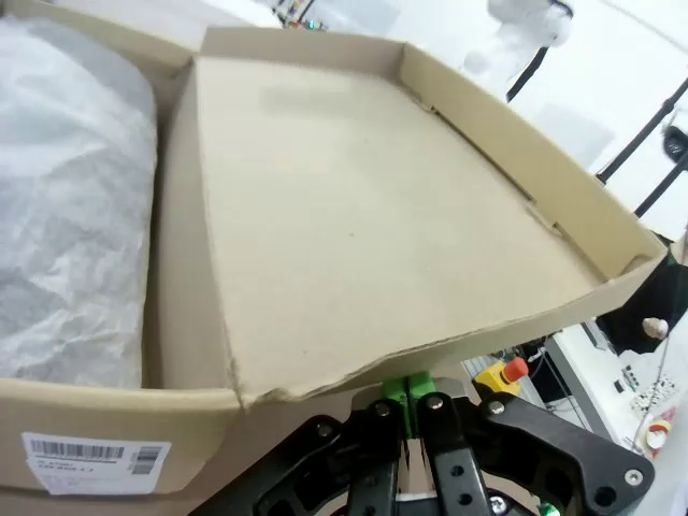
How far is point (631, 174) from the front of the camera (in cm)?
146.6

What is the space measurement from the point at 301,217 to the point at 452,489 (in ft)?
0.454

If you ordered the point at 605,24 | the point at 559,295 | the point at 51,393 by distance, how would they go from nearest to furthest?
the point at 51,393
the point at 559,295
the point at 605,24

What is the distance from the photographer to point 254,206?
0.171m

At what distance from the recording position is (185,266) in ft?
0.536

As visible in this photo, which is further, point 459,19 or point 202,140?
point 459,19

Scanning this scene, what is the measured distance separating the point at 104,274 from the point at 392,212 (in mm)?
153

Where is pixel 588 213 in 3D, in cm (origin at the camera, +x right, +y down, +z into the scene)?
(14.2, -3.8, 20.2)

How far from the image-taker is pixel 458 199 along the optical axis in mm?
234

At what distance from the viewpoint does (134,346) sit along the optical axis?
0.528ft

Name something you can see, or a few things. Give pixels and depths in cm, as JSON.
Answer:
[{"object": "white barcode label", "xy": [95, 457], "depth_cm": 9.8}, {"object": "lid", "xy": [387, 215], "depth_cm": 20.4}]

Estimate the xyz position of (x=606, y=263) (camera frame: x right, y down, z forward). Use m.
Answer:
(0.150, -0.007, 0.195)

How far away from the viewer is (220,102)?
22.2cm

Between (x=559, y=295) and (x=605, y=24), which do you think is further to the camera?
(x=605, y=24)

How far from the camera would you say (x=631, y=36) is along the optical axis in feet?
4.709

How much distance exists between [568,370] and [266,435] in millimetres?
961

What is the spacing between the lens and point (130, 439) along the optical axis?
94 mm

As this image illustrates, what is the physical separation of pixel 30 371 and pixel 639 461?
0.196m
